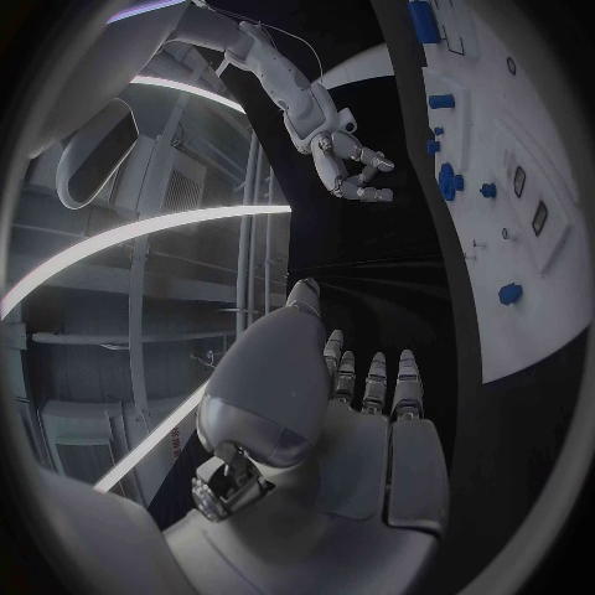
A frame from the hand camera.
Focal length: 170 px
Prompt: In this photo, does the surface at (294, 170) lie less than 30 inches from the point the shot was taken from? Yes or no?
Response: no

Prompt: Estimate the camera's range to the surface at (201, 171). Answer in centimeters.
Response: About 215.8 centimeters.

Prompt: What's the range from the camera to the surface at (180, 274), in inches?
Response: 79.1 inches from the camera.

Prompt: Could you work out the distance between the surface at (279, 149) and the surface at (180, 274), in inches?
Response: I'd say 72.1 inches.

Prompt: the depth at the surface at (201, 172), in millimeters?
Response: It's about 2163 millimeters away.

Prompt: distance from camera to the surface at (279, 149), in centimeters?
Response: Somewhere near 129.2 centimeters.

